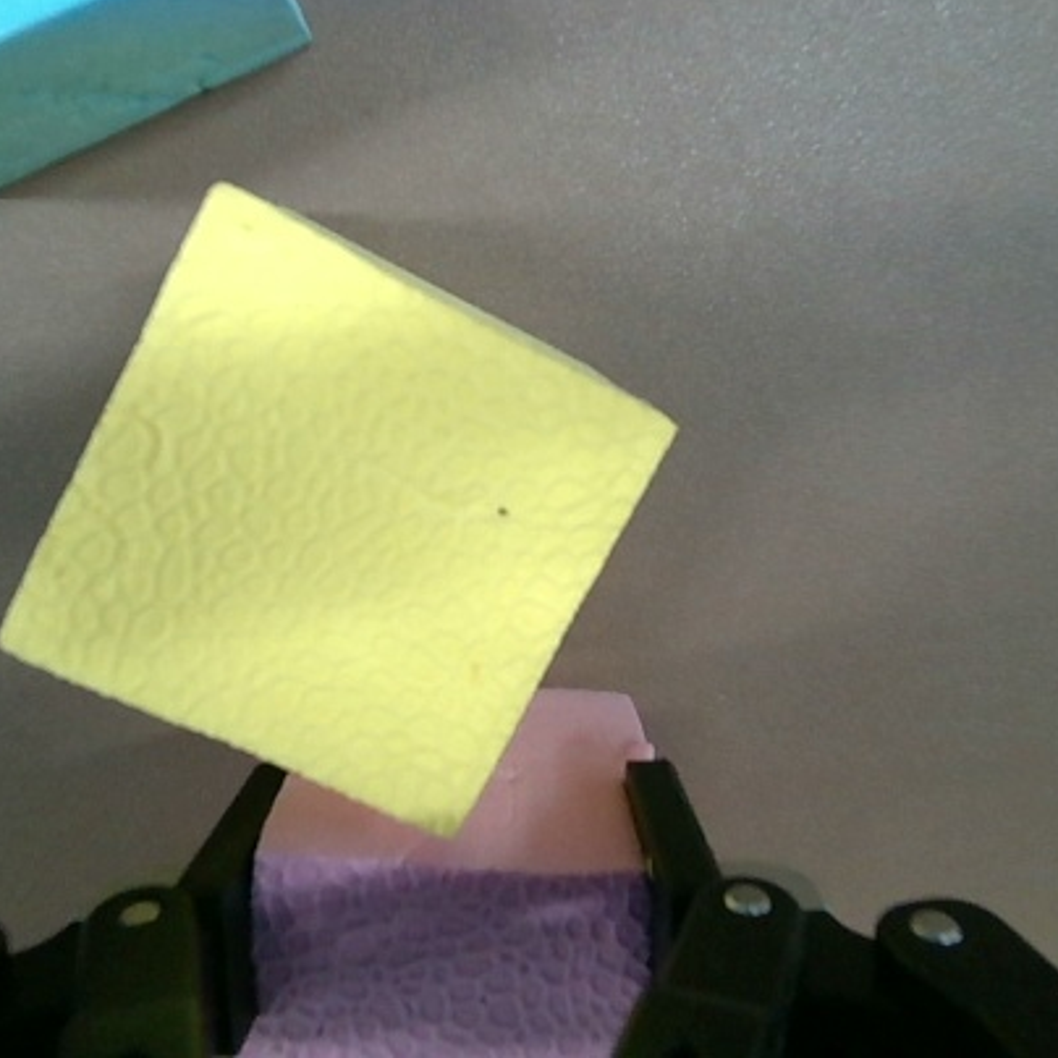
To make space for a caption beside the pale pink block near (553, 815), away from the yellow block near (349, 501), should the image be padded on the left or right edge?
Right.
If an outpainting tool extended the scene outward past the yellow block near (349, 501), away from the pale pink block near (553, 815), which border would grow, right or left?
Left.
